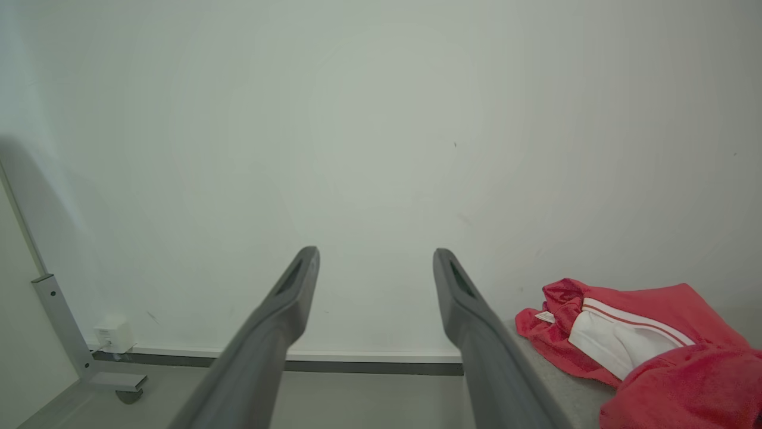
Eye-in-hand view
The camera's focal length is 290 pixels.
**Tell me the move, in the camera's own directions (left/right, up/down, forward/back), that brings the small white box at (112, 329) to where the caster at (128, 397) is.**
Right by 10.8 centimetres; down by 16.0 centimetres; back by 7.3 centimetres

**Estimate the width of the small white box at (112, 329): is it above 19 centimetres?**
No

